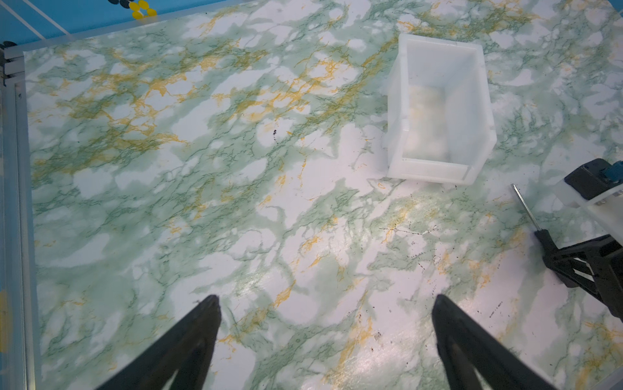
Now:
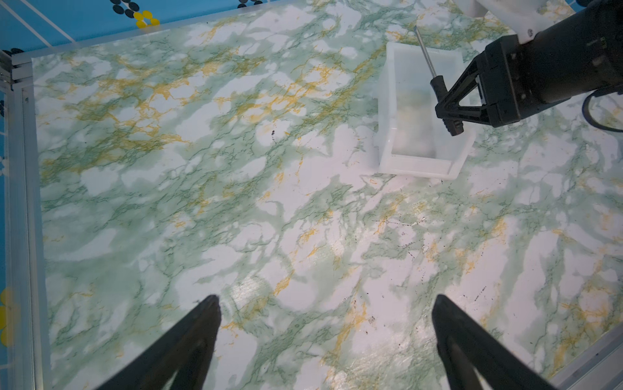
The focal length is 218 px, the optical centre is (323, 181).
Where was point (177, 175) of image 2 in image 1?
[173, 178]
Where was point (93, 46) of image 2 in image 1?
[87, 39]
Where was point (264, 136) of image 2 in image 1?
[266, 136]
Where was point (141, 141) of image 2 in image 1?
[136, 140]
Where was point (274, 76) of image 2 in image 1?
[276, 70]
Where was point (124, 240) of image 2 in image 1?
[118, 246]
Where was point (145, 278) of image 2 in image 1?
[139, 286]
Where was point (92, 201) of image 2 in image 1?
[85, 205]
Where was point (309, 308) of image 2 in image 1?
[311, 322]
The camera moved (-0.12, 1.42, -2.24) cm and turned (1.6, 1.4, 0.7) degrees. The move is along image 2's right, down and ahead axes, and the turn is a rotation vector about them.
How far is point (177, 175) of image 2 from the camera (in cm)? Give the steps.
Match in image 1: (173, 178)
Lens distortion: small
With the camera's turn undone = (173, 178) rotated by (-1.6, -1.4, -0.7) degrees = (165, 186)
Shift in x = 165 - 177 = -12 px
Pixels from centre = 165 - 323 = -158 px
Depth = (focal length * move right - pixels from centre * move ahead) / shift = (218 * (-0.12) - (-158) * (-2.24)) / (-12) = (-26.16 - 353.92) / (-12) = -380.08 / (-12) = 31.7 cm
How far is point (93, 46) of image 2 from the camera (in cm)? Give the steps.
Match in image 1: (87, 39)
Lens distortion: small, but non-square pixels can throw off triangulation
Estimated depth: about 37.2 cm
